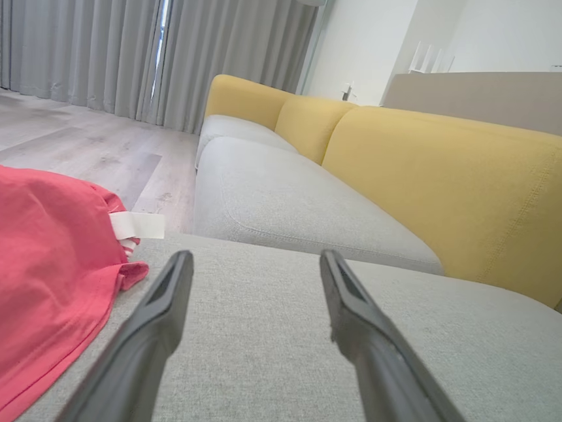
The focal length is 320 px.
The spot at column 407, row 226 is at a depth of 999mm.
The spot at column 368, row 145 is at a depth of 1338mm.
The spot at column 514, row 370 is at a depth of 329mm.
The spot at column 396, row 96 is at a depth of 1809mm.
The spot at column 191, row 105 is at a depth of 3407mm.
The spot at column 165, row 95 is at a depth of 3326mm.
